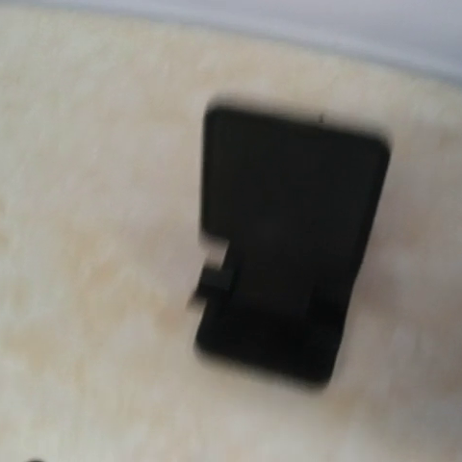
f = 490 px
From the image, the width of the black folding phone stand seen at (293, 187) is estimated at 6.6 centimeters.
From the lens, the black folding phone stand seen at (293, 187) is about 17.9 centimeters away.
